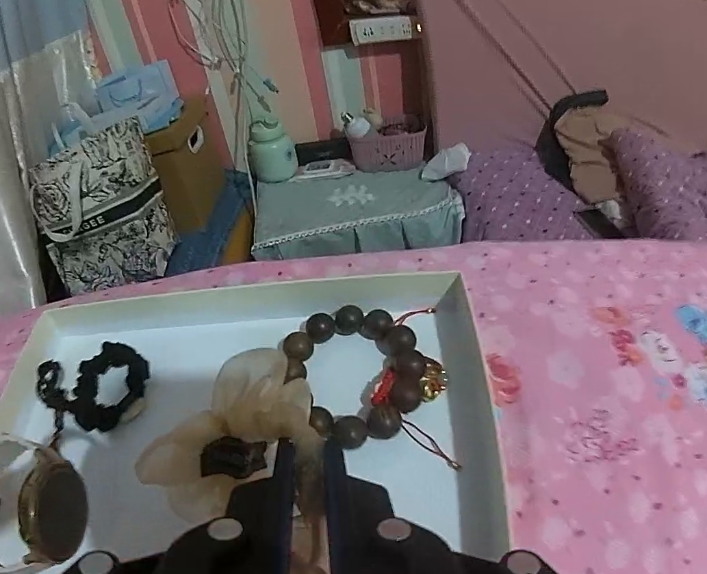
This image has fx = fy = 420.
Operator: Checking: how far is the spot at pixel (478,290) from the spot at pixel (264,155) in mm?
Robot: 849 mm
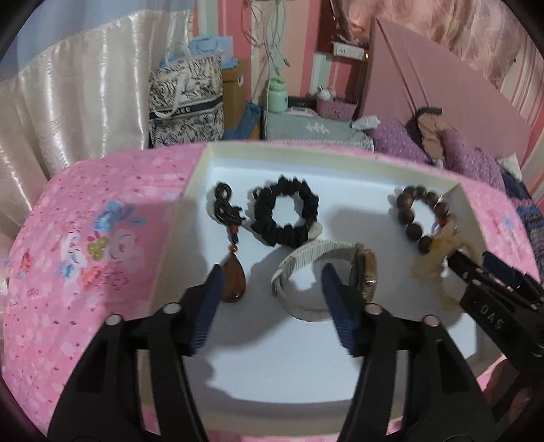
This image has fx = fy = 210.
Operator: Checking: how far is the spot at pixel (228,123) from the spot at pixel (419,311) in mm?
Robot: 830 mm
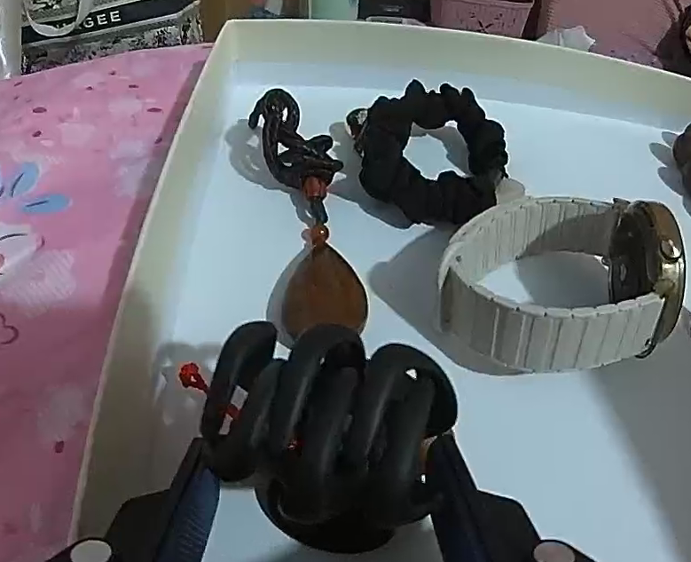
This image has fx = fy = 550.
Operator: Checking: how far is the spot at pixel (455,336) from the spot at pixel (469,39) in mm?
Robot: 145 mm
